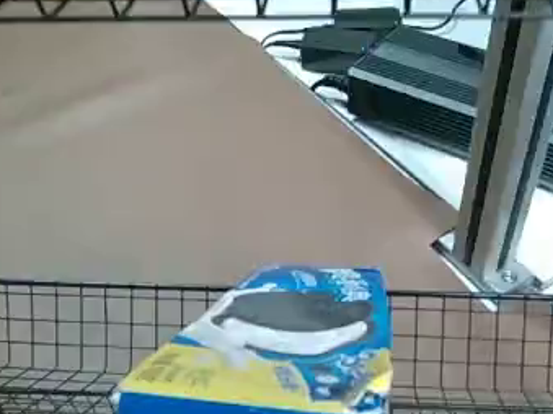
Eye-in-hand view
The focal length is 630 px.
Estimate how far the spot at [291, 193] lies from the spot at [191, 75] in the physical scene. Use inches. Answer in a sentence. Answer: The real-world distance between the spot at [191, 75] and the spot at [291, 193] is approximately 9.9 in.
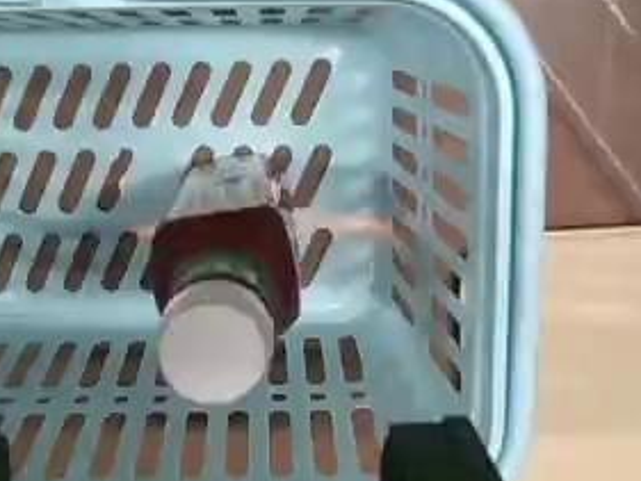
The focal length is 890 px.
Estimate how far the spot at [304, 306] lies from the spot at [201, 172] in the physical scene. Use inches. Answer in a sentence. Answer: The real-world distance between the spot at [201, 172] and the spot at [304, 306] is approximately 4.0 in.
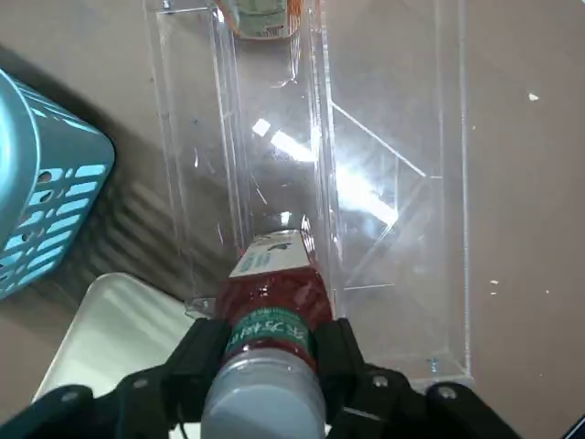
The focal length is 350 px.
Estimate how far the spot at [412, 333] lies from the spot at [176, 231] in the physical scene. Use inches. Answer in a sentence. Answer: The real-world distance between the spot at [176, 231] and the spot at [412, 333] is approximately 11.2 in.
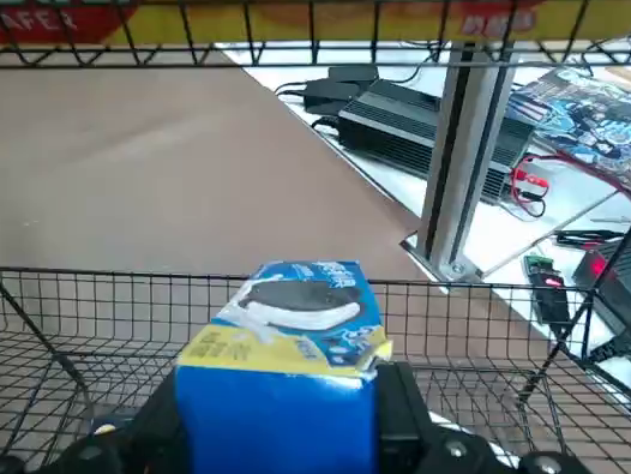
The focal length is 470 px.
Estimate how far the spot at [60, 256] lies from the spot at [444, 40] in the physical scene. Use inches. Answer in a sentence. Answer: The real-world distance between the spot at [444, 40] and the spot at [60, 256] is approximately 22.0 in.
